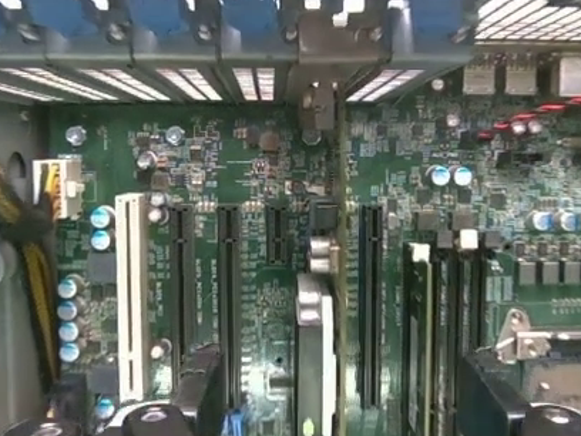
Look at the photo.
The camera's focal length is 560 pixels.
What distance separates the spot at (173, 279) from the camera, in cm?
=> about 24 cm
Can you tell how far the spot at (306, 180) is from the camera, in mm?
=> about 243 mm
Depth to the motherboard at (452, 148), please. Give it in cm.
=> about 24 cm
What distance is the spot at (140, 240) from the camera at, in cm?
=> about 23 cm
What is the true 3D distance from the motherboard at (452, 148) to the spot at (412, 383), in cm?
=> about 11 cm
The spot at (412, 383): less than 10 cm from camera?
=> no
